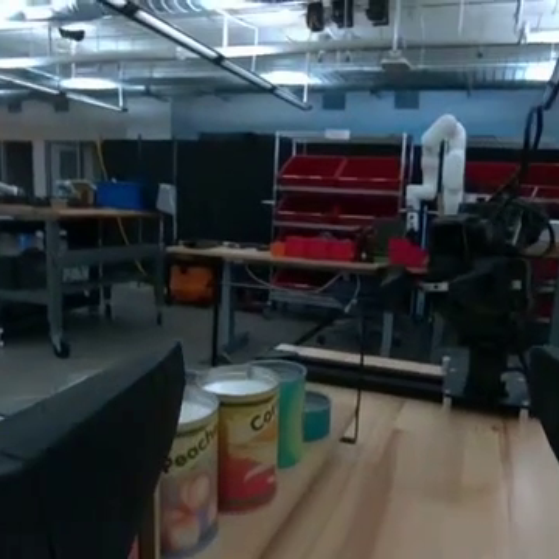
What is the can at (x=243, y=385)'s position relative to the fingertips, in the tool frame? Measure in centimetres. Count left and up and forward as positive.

[+7.4, -15.5, +24.9]

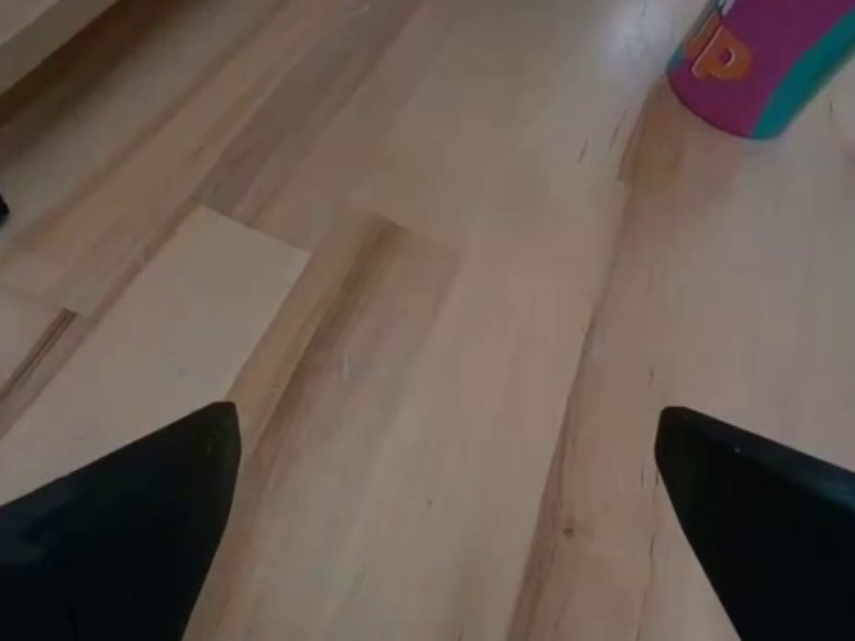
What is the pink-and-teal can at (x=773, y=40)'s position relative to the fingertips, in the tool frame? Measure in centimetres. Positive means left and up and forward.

[-13.2, +8.3, +16.2]

